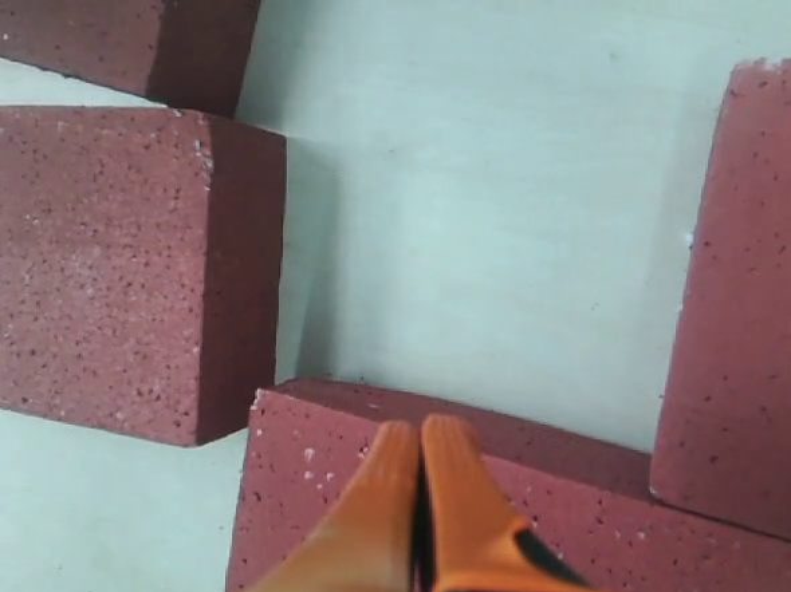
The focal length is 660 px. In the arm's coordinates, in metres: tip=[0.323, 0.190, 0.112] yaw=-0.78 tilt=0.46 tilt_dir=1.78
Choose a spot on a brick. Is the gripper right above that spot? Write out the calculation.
Brick: pixel (141, 214)
Going straight down, the gripper lands at: (554, 350)
Error right in the picture: about -0.138 m
Error up in the picture: about 0.045 m
Picture right, in the arm's axes = (cos(yaw), sin(yaw)) = (cos(-0.78), sin(-0.78)) = (0.711, -0.703)
Picture up, in the arm's axes = (-sin(yaw), cos(yaw)) = (0.703, 0.711)
Move = error right * picture right + error up * picture up = -0.138 * (0.711, -0.703) + 0.045 * (0.703, 0.711) = (-0.066, 0.129) m
Target = tip + move = (0.323, 0.190) + (-0.066, 0.129) = (0.257, 0.319) m
Distance to move = sqrt((-0.066)^2 + 0.129^2) = 0.145 m
Lined up (within 0.02 m)? 0.145 >= 0.02, so no
